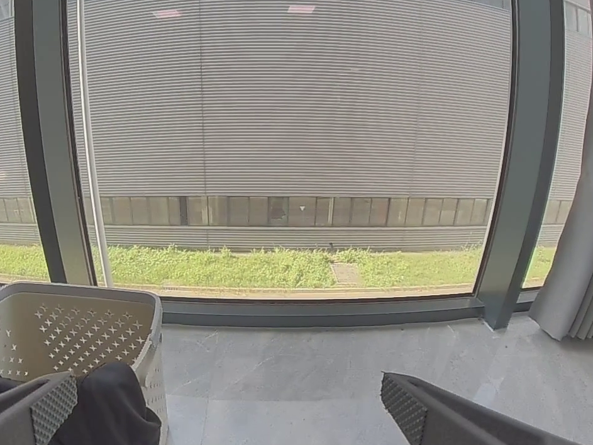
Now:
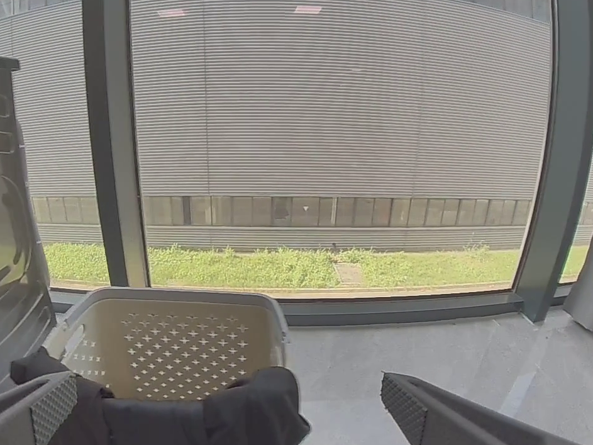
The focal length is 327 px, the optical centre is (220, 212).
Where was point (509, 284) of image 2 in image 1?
[471, 288]
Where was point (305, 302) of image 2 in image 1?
[245, 303]
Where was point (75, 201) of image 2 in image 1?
[25, 203]
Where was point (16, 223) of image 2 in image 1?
out of view
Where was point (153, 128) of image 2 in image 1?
[90, 132]
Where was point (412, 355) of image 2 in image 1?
[347, 363]
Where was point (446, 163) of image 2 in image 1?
[389, 162]
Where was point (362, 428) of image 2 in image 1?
[273, 434]
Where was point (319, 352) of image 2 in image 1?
[250, 355]
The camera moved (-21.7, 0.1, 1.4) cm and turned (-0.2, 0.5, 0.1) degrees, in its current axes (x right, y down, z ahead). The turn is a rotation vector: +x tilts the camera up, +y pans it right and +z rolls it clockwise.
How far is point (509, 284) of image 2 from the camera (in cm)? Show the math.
Same point in image 1: (471, 288)
Lens distortion: too large to triangulate
Depth ~ 103.0 cm
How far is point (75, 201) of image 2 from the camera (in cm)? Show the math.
Same point in image 1: (25, 203)
Lens distortion: too large to triangulate
Depth ~ 103.6 cm
